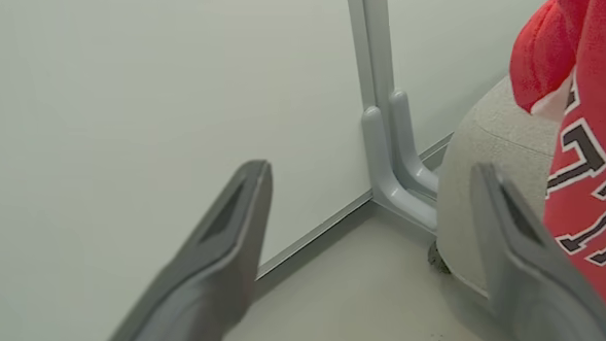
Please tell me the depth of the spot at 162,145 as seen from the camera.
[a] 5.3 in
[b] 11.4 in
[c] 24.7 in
[c] 24.7 in
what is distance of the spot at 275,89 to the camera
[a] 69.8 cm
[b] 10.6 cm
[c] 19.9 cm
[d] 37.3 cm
[a] 69.8 cm
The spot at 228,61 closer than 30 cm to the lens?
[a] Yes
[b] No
[b] No
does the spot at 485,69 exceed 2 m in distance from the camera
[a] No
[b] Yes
[a] No
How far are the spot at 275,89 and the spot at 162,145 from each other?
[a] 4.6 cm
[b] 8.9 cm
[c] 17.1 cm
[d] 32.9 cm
[c] 17.1 cm
